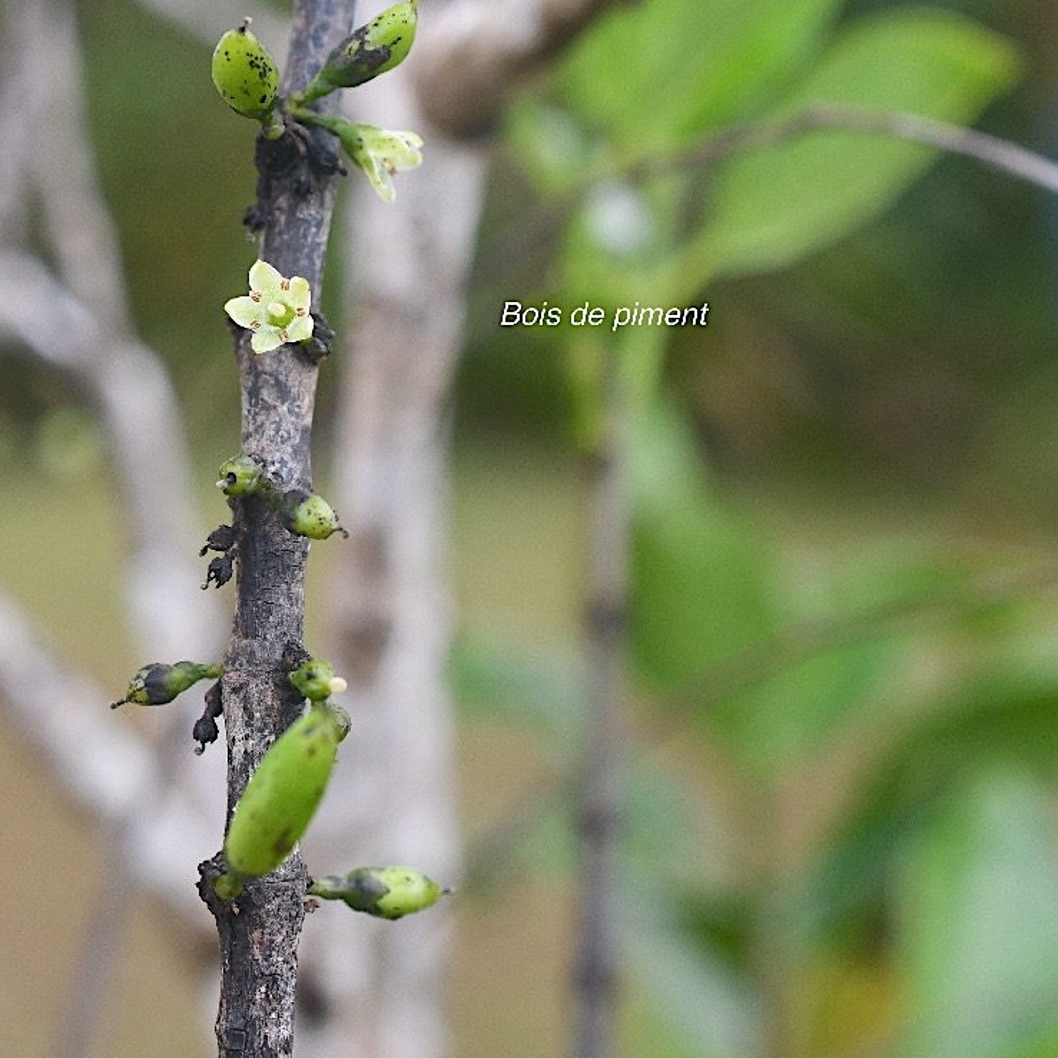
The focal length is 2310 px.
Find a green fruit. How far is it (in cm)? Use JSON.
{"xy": [281, 798], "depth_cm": 16.0}
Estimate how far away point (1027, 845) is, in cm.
42.2
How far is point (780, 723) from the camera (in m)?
0.453
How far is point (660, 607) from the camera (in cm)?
44.5
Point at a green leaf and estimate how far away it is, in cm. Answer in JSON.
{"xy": [843, 162], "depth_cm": 32.2}
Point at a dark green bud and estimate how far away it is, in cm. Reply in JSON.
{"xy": [381, 891], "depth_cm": 17.4}
